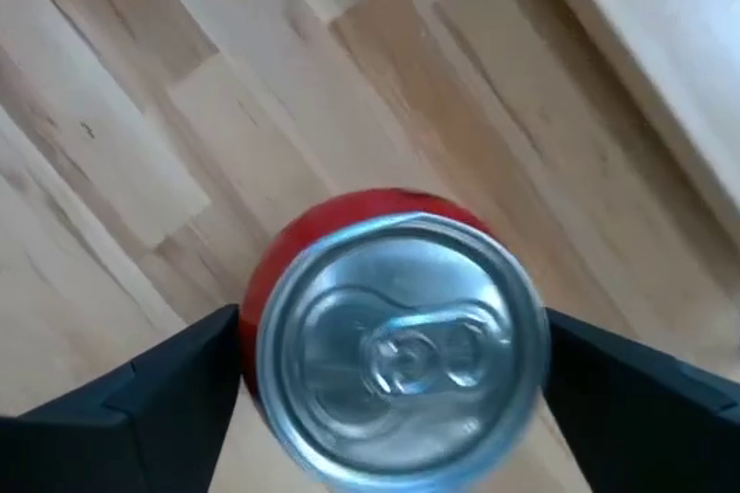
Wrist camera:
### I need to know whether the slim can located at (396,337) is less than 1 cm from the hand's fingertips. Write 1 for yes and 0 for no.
0

